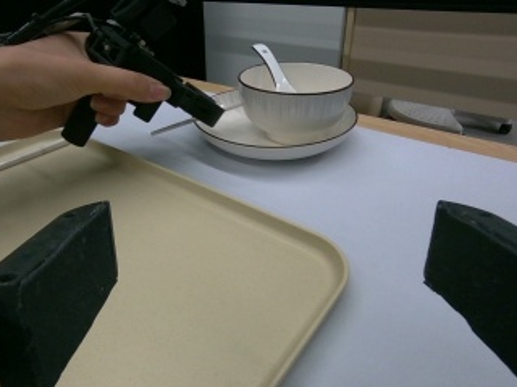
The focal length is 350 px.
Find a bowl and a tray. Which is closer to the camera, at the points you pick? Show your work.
Bowl: at (296, 116), depth ≈ 32.0 cm
Tray: at (231, 281), depth ≈ 22.0 cm
Compare the depths: 22.0 < 32.0
Answer: tray
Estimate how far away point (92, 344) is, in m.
0.185
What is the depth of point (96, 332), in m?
0.191
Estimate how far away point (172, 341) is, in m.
0.186
